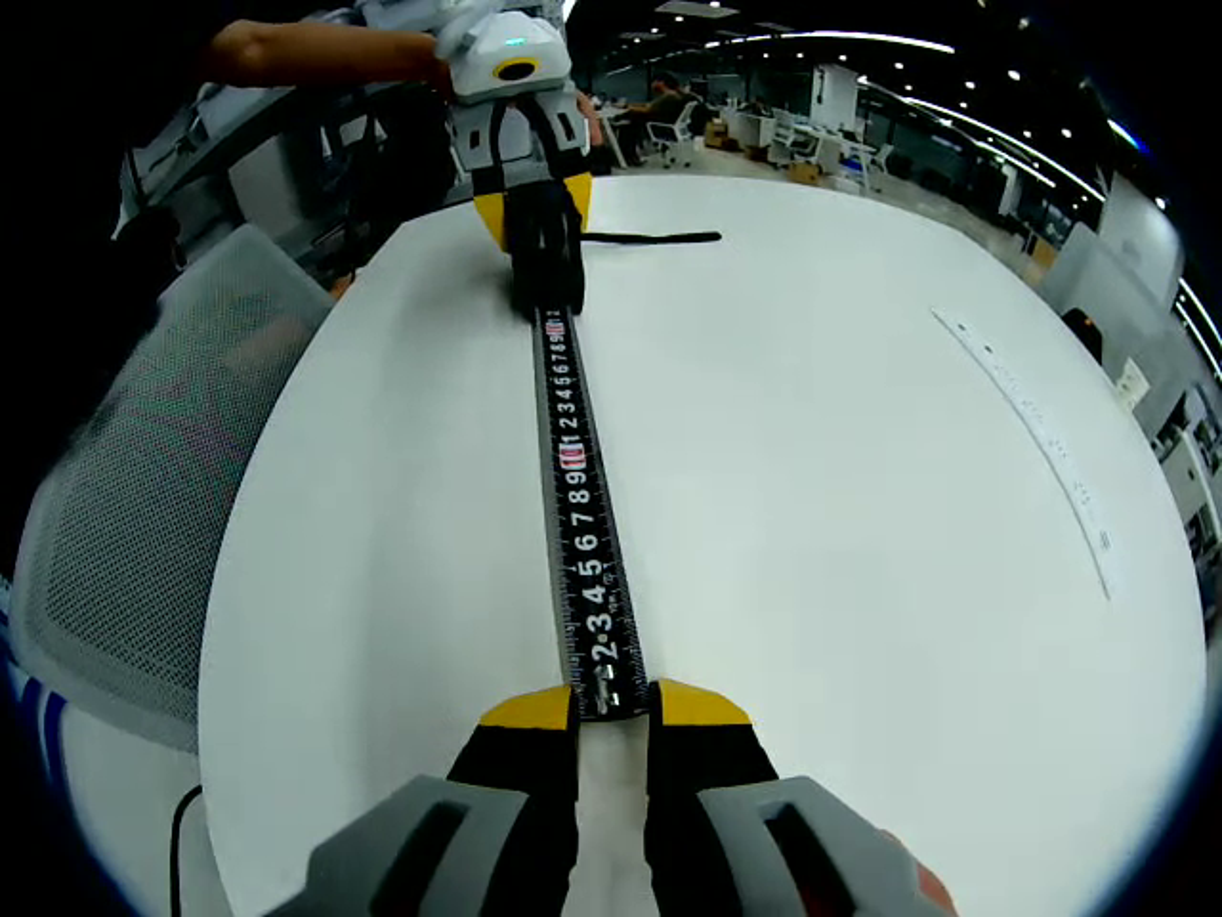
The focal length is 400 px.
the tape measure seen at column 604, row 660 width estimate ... 0.025 m
